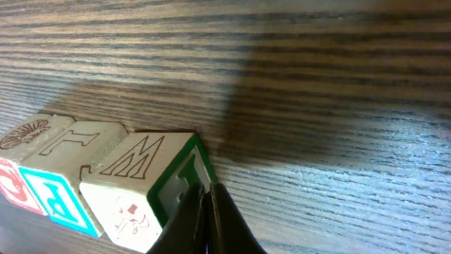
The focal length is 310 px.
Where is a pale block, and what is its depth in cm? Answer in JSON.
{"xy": [1, 156], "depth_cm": 11.8}
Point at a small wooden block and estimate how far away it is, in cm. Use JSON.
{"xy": [137, 183], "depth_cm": 8.9}
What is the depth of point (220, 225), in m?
0.066
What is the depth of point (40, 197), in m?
0.117
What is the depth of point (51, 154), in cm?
11.4
